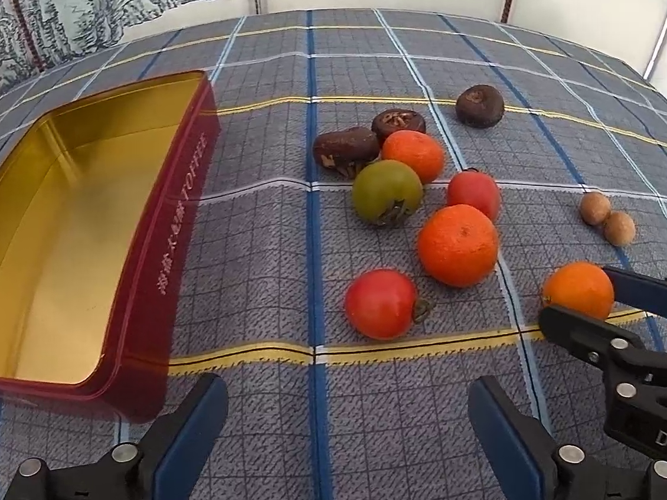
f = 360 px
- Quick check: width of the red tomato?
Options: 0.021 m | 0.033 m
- 0.033 m
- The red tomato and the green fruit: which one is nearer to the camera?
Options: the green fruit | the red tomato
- the red tomato
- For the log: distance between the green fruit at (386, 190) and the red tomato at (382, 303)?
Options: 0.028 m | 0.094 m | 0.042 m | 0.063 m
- 0.063 m
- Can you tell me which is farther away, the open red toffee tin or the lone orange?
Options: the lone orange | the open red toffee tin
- the open red toffee tin
